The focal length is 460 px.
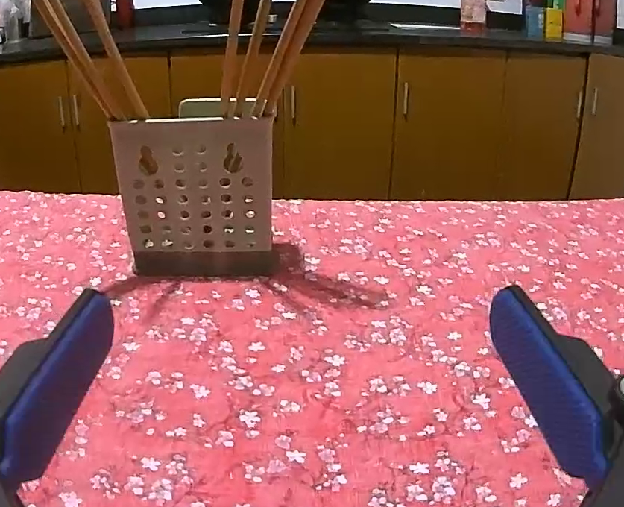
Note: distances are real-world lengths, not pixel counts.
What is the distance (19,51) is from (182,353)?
5.128 feet

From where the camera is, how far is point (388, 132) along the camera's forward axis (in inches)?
59.66

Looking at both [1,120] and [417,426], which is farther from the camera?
[1,120]

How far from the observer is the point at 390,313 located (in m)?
0.359

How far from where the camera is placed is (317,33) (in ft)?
4.393

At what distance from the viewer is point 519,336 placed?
3.94 inches

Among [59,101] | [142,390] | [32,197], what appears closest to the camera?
[142,390]

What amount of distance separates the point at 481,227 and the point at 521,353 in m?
0.417

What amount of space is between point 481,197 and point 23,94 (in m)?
1.756

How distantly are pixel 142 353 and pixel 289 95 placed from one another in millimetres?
1262

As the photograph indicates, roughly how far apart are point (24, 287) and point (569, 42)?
6.142 feet

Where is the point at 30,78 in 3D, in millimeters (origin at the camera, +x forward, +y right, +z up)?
(1300, -997, 569)

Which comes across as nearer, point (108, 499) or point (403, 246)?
point (108, 499)

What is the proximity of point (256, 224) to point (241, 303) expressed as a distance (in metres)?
0.068

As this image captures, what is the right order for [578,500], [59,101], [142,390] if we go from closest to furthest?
1. [578,500]
2. [142,390]
3. [59,101]

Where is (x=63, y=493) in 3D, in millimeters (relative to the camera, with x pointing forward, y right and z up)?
(200, -131, -139)

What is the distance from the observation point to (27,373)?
74 mm

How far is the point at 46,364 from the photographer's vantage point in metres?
0.078

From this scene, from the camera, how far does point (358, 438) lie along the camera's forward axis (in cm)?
25.4

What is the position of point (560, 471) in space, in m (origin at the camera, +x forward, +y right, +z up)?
(0.217, 0.141, -0.134)

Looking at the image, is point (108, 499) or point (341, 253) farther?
point (341, 253)

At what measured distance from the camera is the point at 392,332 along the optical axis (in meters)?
0.339

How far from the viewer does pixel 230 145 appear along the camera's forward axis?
0.339m
